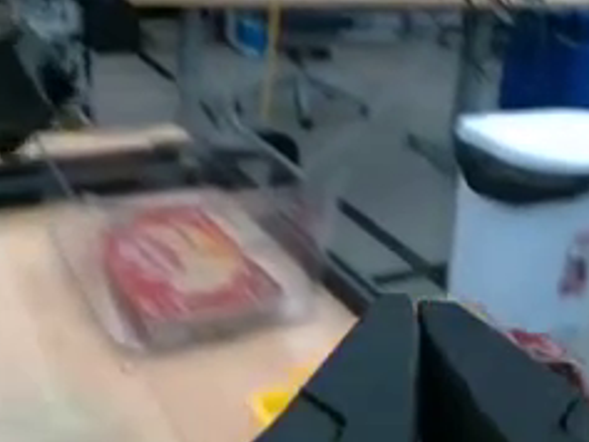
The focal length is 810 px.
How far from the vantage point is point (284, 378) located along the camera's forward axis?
507mm

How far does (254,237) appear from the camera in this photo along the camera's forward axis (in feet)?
1.799

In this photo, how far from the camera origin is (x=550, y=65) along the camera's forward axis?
320.9 centimetres

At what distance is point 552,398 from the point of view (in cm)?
7.3

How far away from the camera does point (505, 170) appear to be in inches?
68.01

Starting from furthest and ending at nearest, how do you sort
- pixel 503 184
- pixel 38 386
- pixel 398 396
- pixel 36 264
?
pixel 503 184, pixel 36 264, pixel 38 386, pixel 398 396

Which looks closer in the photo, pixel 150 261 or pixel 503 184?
pixel 150 261

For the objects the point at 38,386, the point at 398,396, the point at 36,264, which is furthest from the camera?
the point at 36,264

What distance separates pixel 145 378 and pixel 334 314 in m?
0.149

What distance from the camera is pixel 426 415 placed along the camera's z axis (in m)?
0.087

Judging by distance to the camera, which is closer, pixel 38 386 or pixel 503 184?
pixel 38 386

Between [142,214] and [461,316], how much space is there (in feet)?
1.535

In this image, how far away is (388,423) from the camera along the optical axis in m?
0.069

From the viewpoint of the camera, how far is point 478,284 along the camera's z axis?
193.3 cm

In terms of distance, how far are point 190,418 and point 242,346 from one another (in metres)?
0.079

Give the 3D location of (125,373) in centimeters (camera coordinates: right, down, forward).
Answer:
(-10.3, 9.3, 50.3)

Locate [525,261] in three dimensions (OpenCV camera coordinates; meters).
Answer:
(0.539, 0.094, 1.848)

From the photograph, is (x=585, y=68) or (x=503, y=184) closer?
(x=503, y=184)

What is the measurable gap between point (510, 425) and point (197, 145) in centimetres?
74.5

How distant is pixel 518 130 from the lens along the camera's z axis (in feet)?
6.024

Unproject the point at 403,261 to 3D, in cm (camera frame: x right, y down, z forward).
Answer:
(36.0, 13.2, 261.9)

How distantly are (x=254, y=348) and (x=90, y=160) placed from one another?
31.3cm

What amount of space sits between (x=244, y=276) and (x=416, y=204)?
2544mm
